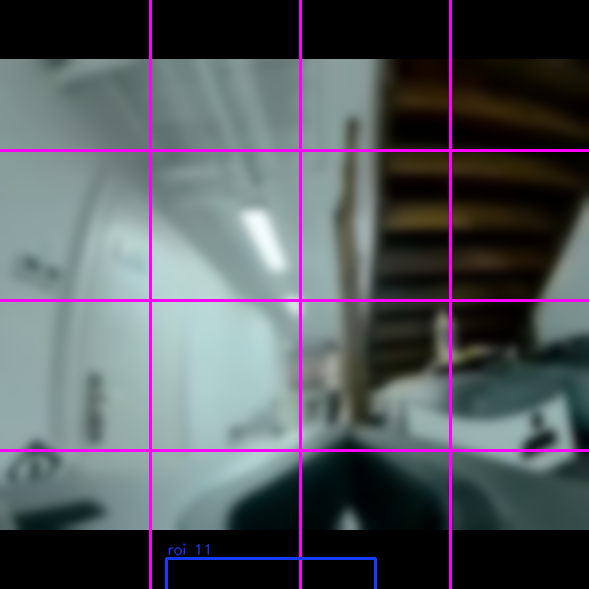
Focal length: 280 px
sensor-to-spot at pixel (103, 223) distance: 5 ft
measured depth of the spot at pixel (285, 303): 14 ft
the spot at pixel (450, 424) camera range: 2 ft
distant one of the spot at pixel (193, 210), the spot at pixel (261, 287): the spot at pixel (261, 287)
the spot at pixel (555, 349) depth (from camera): 3 ft
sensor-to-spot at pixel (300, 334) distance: 14 ft
